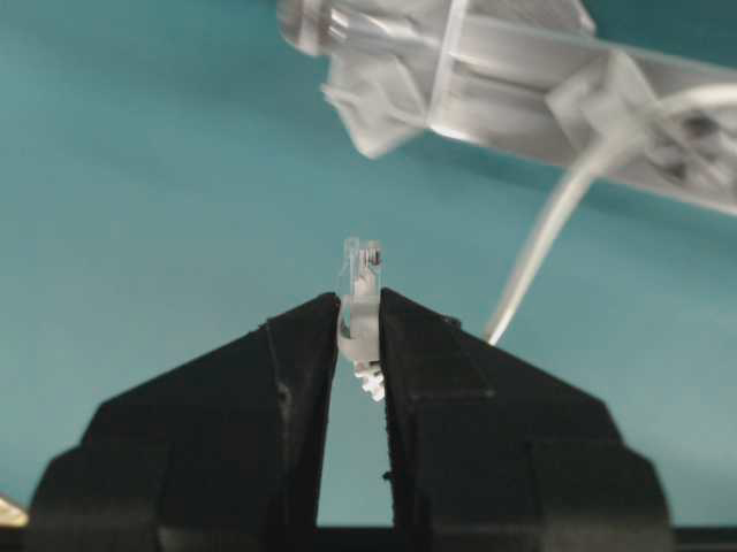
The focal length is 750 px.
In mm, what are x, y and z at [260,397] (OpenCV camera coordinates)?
(-14, 15, 101)

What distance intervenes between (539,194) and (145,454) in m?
0.16

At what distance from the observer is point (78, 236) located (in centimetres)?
27.9

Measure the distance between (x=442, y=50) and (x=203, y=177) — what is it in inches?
4.13

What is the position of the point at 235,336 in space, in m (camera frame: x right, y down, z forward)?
(-0.045, 0.017, 0.262)

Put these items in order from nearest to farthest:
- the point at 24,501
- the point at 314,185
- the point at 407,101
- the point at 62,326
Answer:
the point at 407,101 → the point at 314,185 → the point at 62,326 → the point at 24,501

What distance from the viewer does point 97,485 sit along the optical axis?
81 mm

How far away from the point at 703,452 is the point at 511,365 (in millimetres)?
129

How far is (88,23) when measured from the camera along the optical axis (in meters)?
0.26

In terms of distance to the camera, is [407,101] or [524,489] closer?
[524,489]

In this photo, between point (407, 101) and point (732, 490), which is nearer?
point (407, 101)

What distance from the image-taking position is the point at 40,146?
27.6 centimetres

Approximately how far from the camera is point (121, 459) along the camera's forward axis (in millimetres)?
83

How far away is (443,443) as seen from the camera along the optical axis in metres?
0.09

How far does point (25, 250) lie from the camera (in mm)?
290

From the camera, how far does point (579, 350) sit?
0.22 m

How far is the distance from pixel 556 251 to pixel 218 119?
117 millimetres

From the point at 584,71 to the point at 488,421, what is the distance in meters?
0.11

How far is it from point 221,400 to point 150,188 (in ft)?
0.59

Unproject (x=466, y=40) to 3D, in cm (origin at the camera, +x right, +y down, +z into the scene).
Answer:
(2.5, -5.9, 18.0)

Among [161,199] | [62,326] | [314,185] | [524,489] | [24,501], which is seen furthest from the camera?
[24,501]

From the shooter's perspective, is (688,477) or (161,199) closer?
(688,477)

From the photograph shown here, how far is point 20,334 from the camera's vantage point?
11.83 inches
